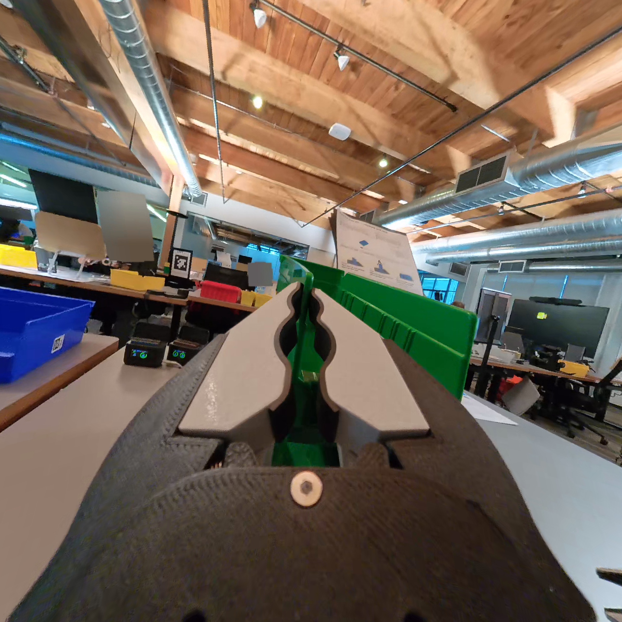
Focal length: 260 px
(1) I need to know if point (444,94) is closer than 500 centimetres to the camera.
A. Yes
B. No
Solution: A. Yes
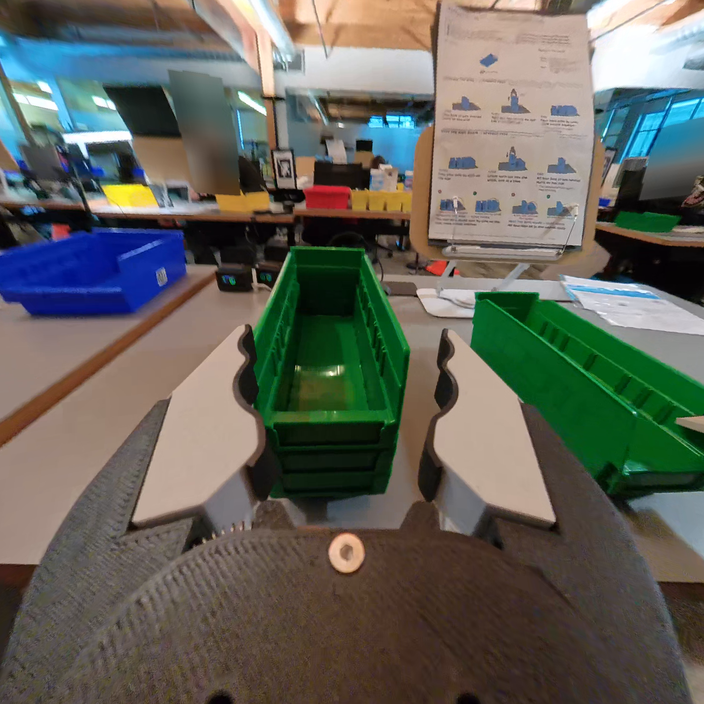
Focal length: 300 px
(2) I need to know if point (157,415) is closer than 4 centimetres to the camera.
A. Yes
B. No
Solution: B. No
